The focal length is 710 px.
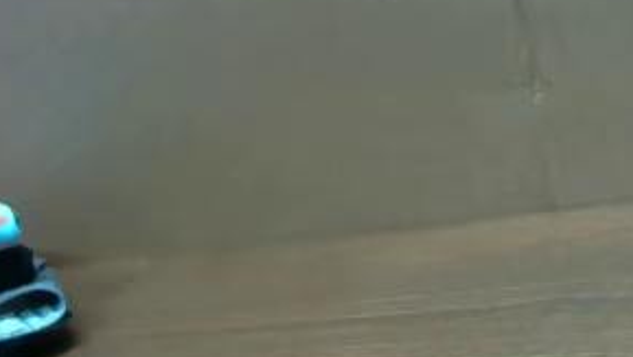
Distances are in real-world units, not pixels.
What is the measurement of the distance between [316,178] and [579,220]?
24.8cm

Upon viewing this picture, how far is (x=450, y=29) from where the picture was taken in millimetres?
589

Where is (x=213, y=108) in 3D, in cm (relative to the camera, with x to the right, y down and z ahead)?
(-9.3, -6.4, 70.1)

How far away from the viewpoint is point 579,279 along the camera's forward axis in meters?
0.49

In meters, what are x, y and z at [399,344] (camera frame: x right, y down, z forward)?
(0.059, 0.116, 0.486)

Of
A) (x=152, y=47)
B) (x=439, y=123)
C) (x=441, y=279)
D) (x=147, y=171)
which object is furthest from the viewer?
(x=147, y=171)

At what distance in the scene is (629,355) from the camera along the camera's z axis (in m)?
0.39

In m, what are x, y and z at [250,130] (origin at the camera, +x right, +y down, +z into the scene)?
(-0.058, -0.044, 0.695)

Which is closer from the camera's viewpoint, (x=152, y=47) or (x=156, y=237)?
(x=152, y=47)

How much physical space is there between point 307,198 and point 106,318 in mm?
220

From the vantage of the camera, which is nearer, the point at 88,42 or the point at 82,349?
the point at 82,349

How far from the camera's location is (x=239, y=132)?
70.1cm

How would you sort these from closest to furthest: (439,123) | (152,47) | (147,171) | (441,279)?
(441,279), (439,123), (152,47), (147,171)

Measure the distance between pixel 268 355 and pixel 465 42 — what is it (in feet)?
0.97

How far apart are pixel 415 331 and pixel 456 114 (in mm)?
208

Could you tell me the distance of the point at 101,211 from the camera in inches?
31.84

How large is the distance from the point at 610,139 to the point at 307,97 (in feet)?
0.88

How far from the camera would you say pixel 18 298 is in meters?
0.63

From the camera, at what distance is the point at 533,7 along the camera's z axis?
1.830 feet

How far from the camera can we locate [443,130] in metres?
0.62

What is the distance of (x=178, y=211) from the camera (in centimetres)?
76.8

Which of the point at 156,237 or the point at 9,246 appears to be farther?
the point at 156,237

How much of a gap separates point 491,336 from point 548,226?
0.547 feet
